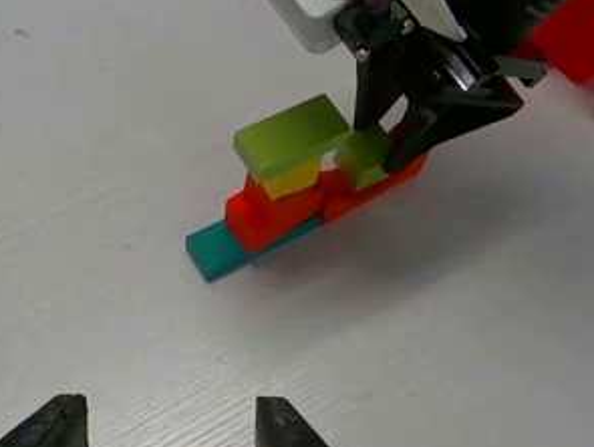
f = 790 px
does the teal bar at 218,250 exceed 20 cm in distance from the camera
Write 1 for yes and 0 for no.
1
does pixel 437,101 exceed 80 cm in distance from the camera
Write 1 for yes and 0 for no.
0
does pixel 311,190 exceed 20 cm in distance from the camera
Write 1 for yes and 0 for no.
1
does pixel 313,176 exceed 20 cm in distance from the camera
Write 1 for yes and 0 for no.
1
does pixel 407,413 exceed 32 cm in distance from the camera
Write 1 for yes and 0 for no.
1
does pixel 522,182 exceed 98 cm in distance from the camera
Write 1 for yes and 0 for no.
0
